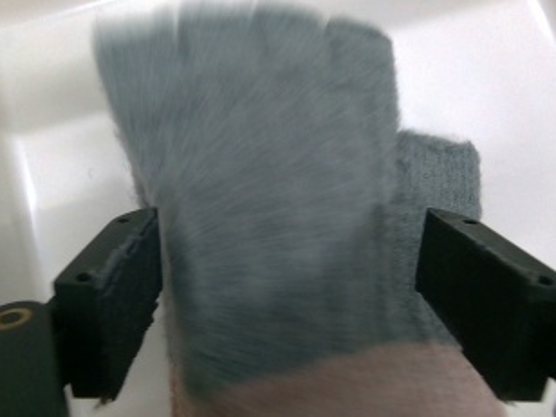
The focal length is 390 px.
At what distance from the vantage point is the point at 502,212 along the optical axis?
0.144 metres

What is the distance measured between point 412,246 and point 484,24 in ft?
0.327

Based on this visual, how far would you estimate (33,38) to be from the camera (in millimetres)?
147

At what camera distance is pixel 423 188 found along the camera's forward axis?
119 mm

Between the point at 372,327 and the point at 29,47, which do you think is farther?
the point at 29,47

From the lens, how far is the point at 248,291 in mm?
107

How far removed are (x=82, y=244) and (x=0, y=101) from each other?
0.211 feet

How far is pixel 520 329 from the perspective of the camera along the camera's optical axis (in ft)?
0.232

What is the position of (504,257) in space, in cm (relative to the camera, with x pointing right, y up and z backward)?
(4.2, -0.9, -7.6)

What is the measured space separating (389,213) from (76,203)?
4.26 inches

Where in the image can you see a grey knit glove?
(271, 199)

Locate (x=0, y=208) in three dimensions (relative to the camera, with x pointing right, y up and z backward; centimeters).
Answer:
(-9.9, 0.0, -13.4)

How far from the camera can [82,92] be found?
145mm

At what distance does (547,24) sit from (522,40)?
0.012m

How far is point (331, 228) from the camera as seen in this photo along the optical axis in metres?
0.113

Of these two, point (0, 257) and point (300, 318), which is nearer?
point (300, 318)

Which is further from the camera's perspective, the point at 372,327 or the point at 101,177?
the point at 101,177

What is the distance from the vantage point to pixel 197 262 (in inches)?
4.26
